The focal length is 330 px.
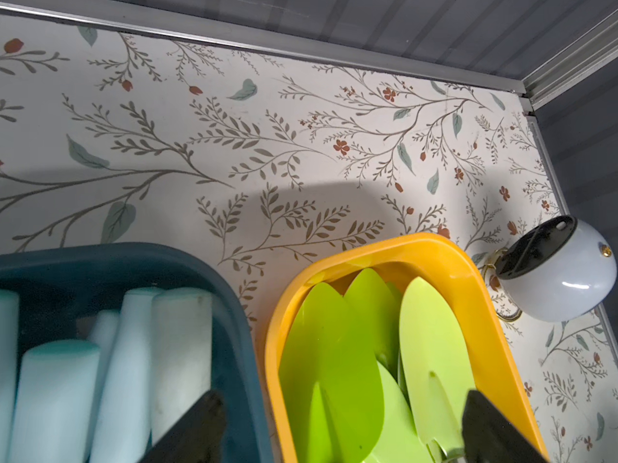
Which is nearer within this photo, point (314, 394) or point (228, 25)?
point (314, 394)

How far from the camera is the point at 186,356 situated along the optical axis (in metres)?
0.156

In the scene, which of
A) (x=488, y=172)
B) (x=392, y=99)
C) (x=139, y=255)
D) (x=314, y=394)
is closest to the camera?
(x=139, y=255)

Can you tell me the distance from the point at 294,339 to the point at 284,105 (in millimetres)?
178

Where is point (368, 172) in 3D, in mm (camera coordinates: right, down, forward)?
(55, -51, 295)

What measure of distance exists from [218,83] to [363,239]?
16.5cm

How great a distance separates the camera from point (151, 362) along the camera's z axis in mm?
161

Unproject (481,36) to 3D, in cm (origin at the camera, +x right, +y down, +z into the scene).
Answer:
(21.3, -22.4, 37.7)

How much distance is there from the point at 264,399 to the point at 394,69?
348mm

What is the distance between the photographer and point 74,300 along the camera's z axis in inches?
7.05

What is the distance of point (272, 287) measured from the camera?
23.8 centimetres

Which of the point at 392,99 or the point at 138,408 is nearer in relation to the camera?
the point at 138,408

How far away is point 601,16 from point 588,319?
0.356 meters

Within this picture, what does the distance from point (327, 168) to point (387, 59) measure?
18.1 centimetres

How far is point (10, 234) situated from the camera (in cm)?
19.5

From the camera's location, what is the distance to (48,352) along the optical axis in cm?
15.1

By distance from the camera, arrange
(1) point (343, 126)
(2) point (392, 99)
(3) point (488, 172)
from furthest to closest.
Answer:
(3) point (488, 172) → (2) point (392, 99) → (1) point (343, 126)

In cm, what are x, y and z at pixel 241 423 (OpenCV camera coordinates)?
(-3.1, 8.5, 16.3)

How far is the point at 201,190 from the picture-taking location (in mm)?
237

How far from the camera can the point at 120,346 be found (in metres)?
0.164

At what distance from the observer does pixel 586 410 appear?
0.320 meters

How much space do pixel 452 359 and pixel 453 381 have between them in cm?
1.3
